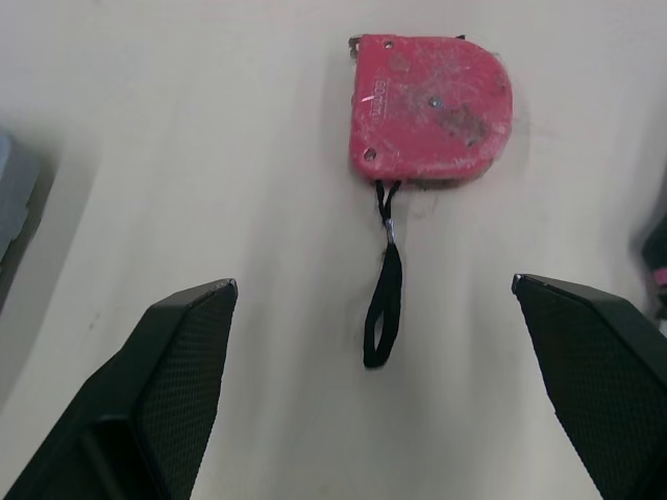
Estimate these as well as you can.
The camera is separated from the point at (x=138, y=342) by 2.6 in.
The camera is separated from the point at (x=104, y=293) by 6.2 in.
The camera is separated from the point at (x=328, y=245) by 6.2 in.
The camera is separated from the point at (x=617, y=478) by 2.6 in.
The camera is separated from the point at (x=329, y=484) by 5.1 in.
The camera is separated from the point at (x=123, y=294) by 6.2 in.
